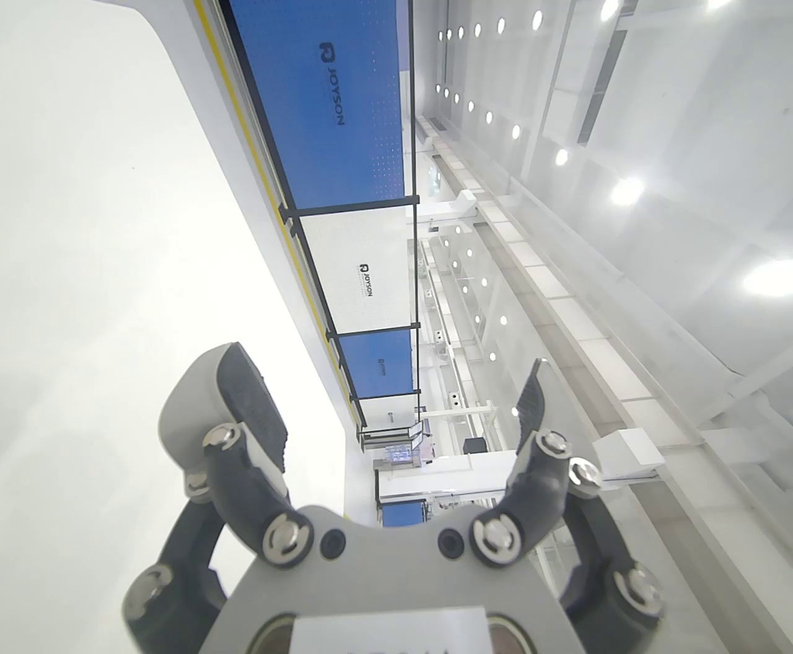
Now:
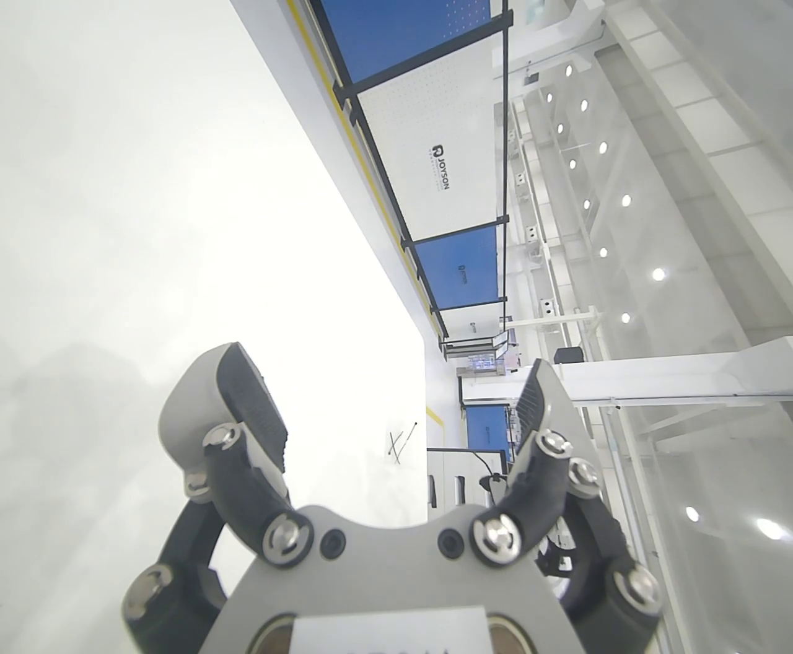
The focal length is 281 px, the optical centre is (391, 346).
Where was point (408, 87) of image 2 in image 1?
[342, 219]
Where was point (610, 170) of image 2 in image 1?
[490, 298]
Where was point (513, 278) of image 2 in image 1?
[426, 372]
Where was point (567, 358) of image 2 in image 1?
[474, 448]
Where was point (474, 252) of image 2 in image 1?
[391, 348]
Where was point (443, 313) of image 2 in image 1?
[362, 402]
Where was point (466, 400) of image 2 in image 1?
[382, 497]
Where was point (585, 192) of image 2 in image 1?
[475, 310]
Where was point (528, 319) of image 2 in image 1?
[440, 410]
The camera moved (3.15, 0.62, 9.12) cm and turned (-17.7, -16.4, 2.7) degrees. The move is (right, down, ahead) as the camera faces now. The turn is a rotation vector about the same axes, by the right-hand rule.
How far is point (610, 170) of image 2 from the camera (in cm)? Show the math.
Same point in image 1: (490, 298)
Lens distortion: small
Without the rotation = (490, 298) rotated by (17.7, 16.4, -2.7) degrees = (610, 173)
Parallax in y = 173 - 170 = 3 px, too small to triangulate
Depth by eye ≈ 426.0 cm
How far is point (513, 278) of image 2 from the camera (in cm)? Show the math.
Same point in image 1: (426, 372)
Lens distortion: small
Without the rotation = (426, 372) rotated by (17.7, 16.4, -2.7) degrees = (515, 278)
Parallax in x = 515 - 513 = 2 px, too small to triangulate
Depth by eye ≈ 530.1 cm
